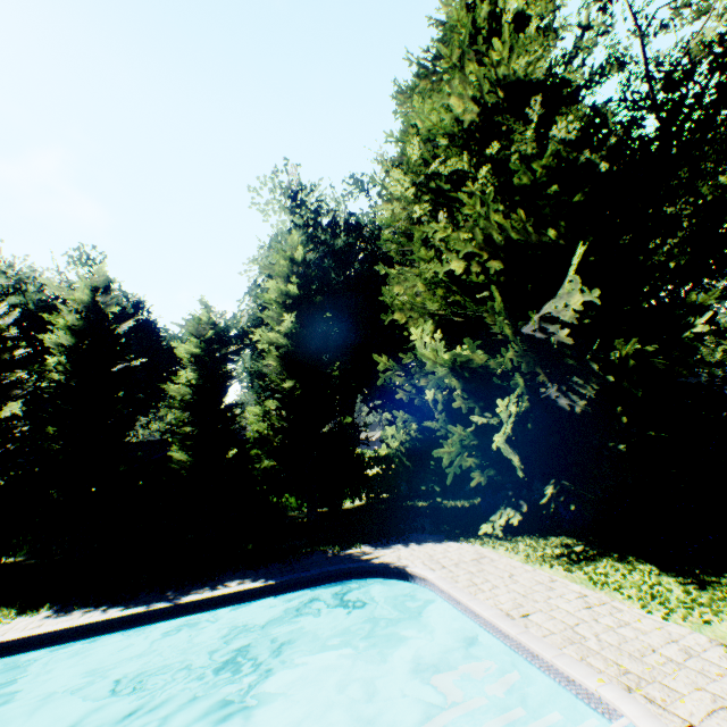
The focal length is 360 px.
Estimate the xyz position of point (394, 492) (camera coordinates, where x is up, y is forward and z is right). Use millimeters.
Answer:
(-8324, 23469, 2017)

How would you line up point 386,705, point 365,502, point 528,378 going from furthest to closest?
point 365,502, point 528,378, point 386,705

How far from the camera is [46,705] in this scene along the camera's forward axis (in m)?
8.77

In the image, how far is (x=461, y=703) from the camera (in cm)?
764

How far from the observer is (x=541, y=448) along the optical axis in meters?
12.1

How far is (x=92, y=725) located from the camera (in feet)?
29.3

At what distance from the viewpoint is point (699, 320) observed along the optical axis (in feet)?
31.2

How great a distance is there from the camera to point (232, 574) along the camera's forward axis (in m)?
12.0

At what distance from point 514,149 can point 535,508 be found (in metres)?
14.3

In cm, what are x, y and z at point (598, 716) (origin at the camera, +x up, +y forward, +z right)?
(-506, 521, 336)

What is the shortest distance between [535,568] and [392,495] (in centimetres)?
1584

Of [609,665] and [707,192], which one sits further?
[707,192]

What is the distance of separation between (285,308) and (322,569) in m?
13.8

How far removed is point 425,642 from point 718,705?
6982mm

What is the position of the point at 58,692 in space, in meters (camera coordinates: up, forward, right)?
(-8.04, 8.89, -7.46)

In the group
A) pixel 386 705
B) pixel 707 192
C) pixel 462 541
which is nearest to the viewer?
pixel 386 705

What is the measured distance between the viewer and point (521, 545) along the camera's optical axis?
462 inches

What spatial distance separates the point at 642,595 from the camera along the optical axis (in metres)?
7.72

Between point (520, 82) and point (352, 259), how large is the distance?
24.2m

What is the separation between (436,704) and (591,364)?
29.2 feet

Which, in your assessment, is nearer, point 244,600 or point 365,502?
point 244,600

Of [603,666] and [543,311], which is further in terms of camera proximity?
[543,311]

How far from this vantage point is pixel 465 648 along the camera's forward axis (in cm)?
845
